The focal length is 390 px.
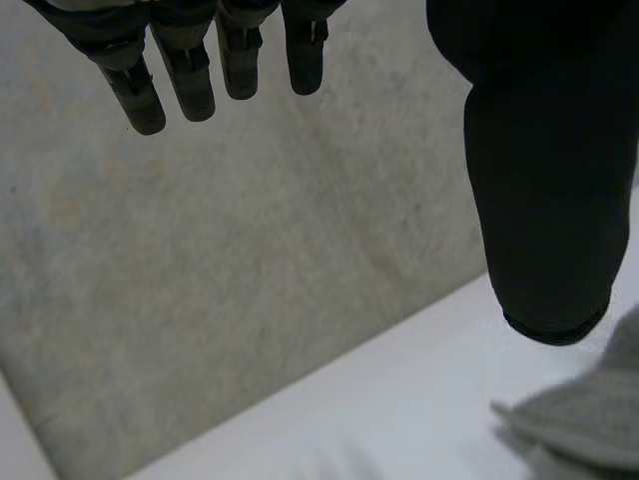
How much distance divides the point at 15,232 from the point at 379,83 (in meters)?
0.64

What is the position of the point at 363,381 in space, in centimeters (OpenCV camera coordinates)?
(5.8, 18.6, 52.6)

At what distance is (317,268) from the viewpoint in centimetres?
67.1

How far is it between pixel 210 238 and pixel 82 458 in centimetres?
38.3

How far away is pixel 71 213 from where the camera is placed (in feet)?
1.98

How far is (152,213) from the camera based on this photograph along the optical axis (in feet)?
2.05

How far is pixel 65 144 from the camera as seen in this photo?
605 mm

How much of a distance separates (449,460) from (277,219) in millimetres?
449

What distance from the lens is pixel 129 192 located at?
61.9 centimetres

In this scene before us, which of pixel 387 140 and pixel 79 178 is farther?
pixel 387 140

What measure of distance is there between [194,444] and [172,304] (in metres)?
0.22

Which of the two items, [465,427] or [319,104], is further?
[319,104]

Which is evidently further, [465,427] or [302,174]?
[302,174]

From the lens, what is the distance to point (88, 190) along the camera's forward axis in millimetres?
608

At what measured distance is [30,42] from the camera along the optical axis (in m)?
0.60

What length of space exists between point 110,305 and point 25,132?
11.58 inches

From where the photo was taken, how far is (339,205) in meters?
0.68

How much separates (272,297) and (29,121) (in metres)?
0.46

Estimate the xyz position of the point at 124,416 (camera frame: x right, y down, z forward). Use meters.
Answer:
(-0.304, 0.268, 0.602)

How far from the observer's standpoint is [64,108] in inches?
23.87

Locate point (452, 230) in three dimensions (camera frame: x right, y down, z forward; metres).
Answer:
(0.244, -0.024, 0.722)
